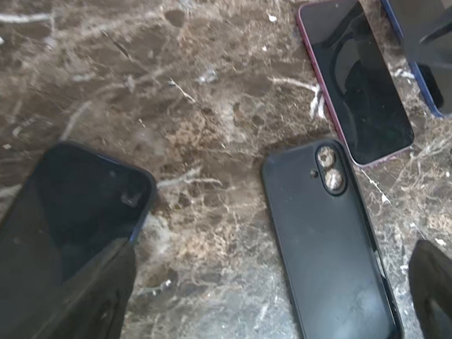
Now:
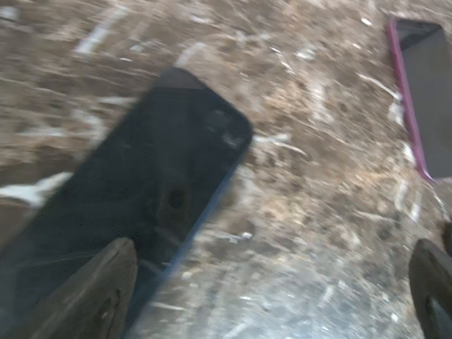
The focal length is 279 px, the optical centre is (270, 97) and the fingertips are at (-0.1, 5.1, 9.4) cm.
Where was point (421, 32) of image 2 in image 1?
[333, 12]
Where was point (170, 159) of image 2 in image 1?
[68, 238]
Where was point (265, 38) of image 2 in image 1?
[159, 74]
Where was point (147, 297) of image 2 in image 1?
out of view
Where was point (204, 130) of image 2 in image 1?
[100, 196]
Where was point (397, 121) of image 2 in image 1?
[319, 115]
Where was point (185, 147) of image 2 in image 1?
[82, 221]
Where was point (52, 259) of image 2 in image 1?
out of view
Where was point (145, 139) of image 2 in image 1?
[37, 226]
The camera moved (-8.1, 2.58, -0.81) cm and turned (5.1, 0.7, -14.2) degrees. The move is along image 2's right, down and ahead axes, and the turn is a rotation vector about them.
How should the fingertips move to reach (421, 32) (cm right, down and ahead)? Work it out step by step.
Match in image 1: (333, 12)
Lens distortion: small
Without the rotation = (333, 12) rotated by (-5.1, -0.7, 14.2) degrees = (344, 56)
Shift in x = 344 - 421 = -77 px
Pixels from centre = 344 - 270 = 74 px
Depth = (focal length * move right - pixels from centre * move ahead) / shift = (279 * (-8.1) - 74 * (-0.81)) / (-77) = (-2259.9 - (-59.94)) / (-77) = -2199.96 / (-77) = 28.6 cm
Right of the camera ≈ 15.5 cm
Down from the camera ≈ -6.2 cm
From the fingertips = (right, down, depth) - fingertips = (15.5, -6.2, 28.6) - (-0.1, 5.1, 9.4) = (15.6, -11.3, 19.2) cm
Between the fingers? no
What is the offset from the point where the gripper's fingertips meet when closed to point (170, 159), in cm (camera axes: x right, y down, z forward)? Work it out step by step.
Match in image 1: (68, 238)
Lens distortion: small
Without the rotation = (68, 238) rotated by (-5.1, -0.7, 14.2) degrees = (21, 214)
Shift in x = 21 - 170 = -149 px
Pixels from centre = 21 - 270 = -249 px
Depth = (focal length * move right - pixels from centre * move ahead) / shift = (279 * (-8.1) - (-249) * (-0.81)) / (-149) = (-2259.9 - 201.69) / (-149) = -2461.59 / (-149) = 16.5 cm
Right of the camera ≈ -5.9 cm
Down from the camera ≈ 3.4 cm
From the fingertips = (right, down, depth) - fingertips = (-5.9, 3.4, 16.5) - (-0.1, 5.1, 9.4) = (-5.8, -1.7, 7.1) cm
Between the fingers? no
